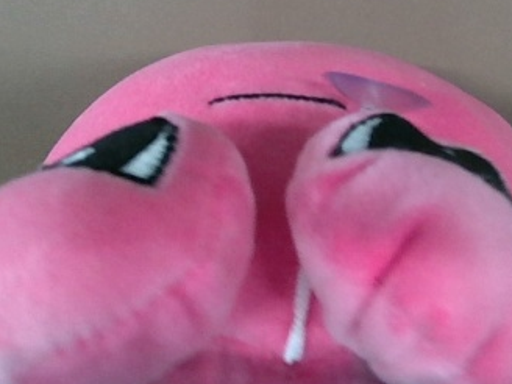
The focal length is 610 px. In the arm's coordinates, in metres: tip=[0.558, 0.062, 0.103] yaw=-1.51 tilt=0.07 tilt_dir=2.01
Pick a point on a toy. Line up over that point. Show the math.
Toy: at (117, 277)
Spot straight below the gripper: (274, 323)
Offset right in the picture ≈ -0.015 m
Offset up in the picture ≈ 0.042 m
Picture right, in the arm's axes = (cos(yaw), sin(yaw)) = (cos(-1.51), sin(-1.51)) = (0.061, -0.998)
Picture up, in the arm's axes = (-sin(yaw), cos(yaw)) = (0.998, 0.061)
Move = offset right × picture right + offset up × picture up = -0.015 × (0.061, -0.998) + 0.042 × (0.998, 0.061) = (0.041, 0.018) m
Target = tip + move = (0.558, 0.062) + (0.041, 0.018) = (0.599, 0.080) m
Length of the move = √(0.041² + 0.018²) = 0.045 m
Already lined up (within 0.02 m)? 0.045 ≥ 0.02, so no
